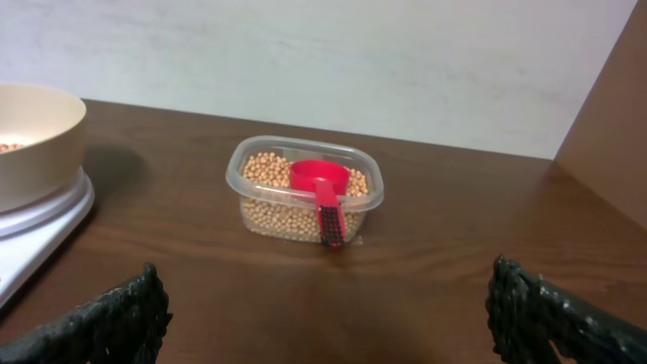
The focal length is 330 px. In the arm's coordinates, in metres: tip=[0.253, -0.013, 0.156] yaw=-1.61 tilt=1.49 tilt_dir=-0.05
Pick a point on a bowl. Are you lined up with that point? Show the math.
Bowl: pixel (41, 110)
Where the gripper would land if it went straight down: below the picture
Offset right in the picture ≈ -0.281 m
Offset up in the picture ≈ 0.258 m
Picture right, in the arm's axes = (cos(yaw), sin(yaw)) = (cos(-1.61), sin(-1.61)) = (-0.039, -0.999)
Picture up, in the arm's axes = (-sin(yaw), cos(yaw)) = (0.999, -0.039)
Move = offset right × picture right + offset up × picture up = -0.281 × (-0.039, -0.999) + 0.258 × (0.999, -0.039) = (0.269, 0.271) m
Target = tip + move = (0.253, -0.013) + (0.269, 0.271) = (0.522, 0.258) m
Length of the move = √(0.269² + 0.271²) = 0.382 m
Lined up (within 0.02 m)? 0.382 ≥ 0.02, so no
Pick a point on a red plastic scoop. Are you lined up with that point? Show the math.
Red plastic scoop: pixel (331, 183)
Where the gripper would land if it went straight down: below the picture
Offset right in the picture ≈ 0.021 m
Offset up in the picture ≈ 0.215 m
Picture right, in the arm's axes = (cos(yaw), sin(yaw)) = (cos(-1.61), sin(-1.61)) = (-0.039, -0.999)
Picture up, in the arm's axes = (-sin(yaw), cos(yaw)) = (0.999, -0.039)
Move = offset right × picture right + offset up × picture up = 0.021 × (-0.039, -0.999) + 0.215 × (0.999, -0.039) = (0.214, -0.029) m
Target = tip + move = (0.253, -0.013) + (0.214, -0.029) = (0.467, -0.042) m
Length of the move = √(0.214² + (-0.029)²) = 0.216 m
Lined up (within 0.02 m)? 0.216 ≥ 0.02, so no
